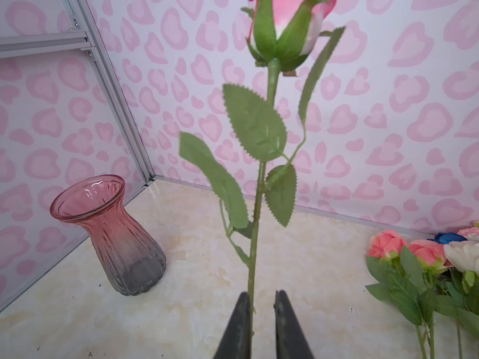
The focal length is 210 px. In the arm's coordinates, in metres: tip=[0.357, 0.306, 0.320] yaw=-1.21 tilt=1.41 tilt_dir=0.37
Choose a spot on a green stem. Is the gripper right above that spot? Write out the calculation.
Green stem: at (421, 341)
Spot straight below the gripper: below the picture
Error right in the picture ≈ 0.234 m
Error up in the picture ≈ 0.074 m
Picture right, in the arm's axes = (cos(yaw), sin(yaw)) = (cos(-1.21), sin(-1.21)) = (0.353, -0.936)
Picture up, in the arm's axes = (-sin(yaw), cos(yaw)) = (0.936, 0.353)
Move = error right × picture right + error up × picture up = 0.234 × (0.353, -0.936) + 0.074 × (0.936, 0.353) = (0.152, -0.193) m
Target = tip + move = (0.357, 0.306) + (0.152, -0.193) = (0.509, 0.113) m
Distance to move = √(0.152² + (-0.193)²) = 0.246 m
Lined up (within 0.02 m)? 0.246 ≥ 0.02, so no
